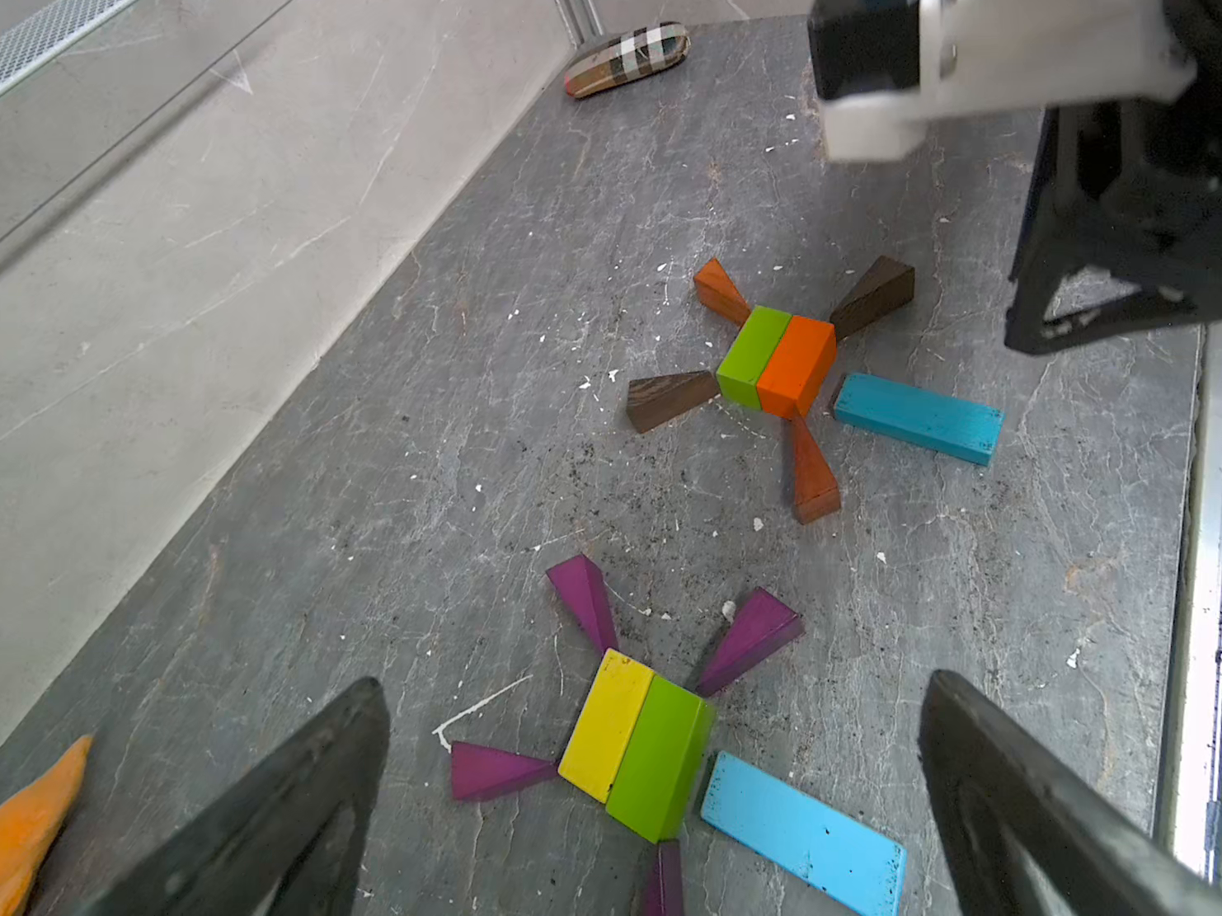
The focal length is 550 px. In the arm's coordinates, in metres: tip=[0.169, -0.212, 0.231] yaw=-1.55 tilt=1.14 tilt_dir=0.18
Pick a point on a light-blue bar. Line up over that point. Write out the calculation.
Light-blue bar: at (805, 835)
Spot straight below the gripper: (801, 792)
Gap right in the picture ≈ -0.001 m
Gap up in the picture ≈ -0.015 m
Picture right, in the arm's axes = (cos(yaw), sin(yaw)) = (cos(-1.55), sin(-1.55)) = (0.021, -1.000)
Picture up, in the arm's axes = (-sin(yaw), cos(yaw)) = (1.000, 0.021)
Move = gap right * picture right + gap up * picture up = -0.001 * (0.021, -1.000) + (-0.015) * (1.000, 0.021) = (-0.015, 0.001) m
Target = tip + move = (0.169, -0.212) + (-0.015, 0.001) = (0.154, -0.211) m
Length of the move = sqrt((-0.015)^2 + 0.001^2) = 0.015 m
Already lined up (within 0.02 m)? 0.015 < 0.02, so yes
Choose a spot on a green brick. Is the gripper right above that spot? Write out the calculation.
Green brick: at (660, 769)
Spot straight below the gripper: (801, 792)
Gap right in the picture ≈ -0.063 m
Gap up in the picture ≈ 0.008 m
Picture right, in the arm's axes = (cos(yaw), sin(yaw)) = (cos(-1.55), sin(-1.55)) = (0.021, -1.000)
Picture up, in the arm's axes = (-sin(yaw), cos(yaw)) = (1.000, 0.021)
Move = gap right * picture right + gap up * picture up = -0.063 * (0.021, -1.000) + 0.008 * (1.000, 0.021) = (0.007, 0.063) m
Target = tip + move = (0.169, -0.212) + (0.007, 0.063) = (0.176, -0.149) m
Length of the move = sqrt(0.007^2 + 0.063^2) = 0.063 m
Lined up (within 0.02 m)? 0.063 >= 0.02, so no
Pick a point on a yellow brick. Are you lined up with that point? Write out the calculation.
Yellow brick: at (607, 728)
Spot straight below the gripper: (801, 792)
Gap right in the picture ≈ -0.090 m
Gap up in the picture ≈ 0.026 m
Picture right, in the arm's axes = (cos(yaw), sin(yaw)) = (cos(-1.55), sin(-1.55)) = (0.021, -1.000)
Picture up, in the arm's axes = (-sin(yaw), cos(yaw)) = (1.000, 0.021)
Move = gap right * picture right + gap up * picture up = -0.090 * (0.021, -1.000) + 0.026 * (1.000, 0.021) = (0.024, 0.091) m
Target = tip + move = (0.169, -0.212) + (0.024, 0.091) = (0.193, -0.121) m
Length of the move = sqrt(0.024^2 + 0.091^2) = 0.094 m
Lined up (within 0.02 m)? 0.094 >= 0.02, so no
